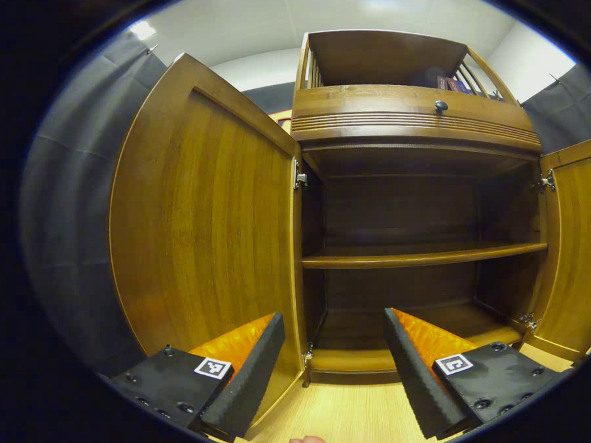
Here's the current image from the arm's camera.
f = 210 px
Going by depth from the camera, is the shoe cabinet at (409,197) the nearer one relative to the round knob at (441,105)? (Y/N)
N
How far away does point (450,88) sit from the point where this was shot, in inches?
~15.5 in
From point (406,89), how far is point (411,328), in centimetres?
~43.9 cm
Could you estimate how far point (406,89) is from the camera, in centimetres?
~28.7 cm
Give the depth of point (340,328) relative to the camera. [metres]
~0.524 m
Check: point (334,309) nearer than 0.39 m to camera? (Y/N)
N
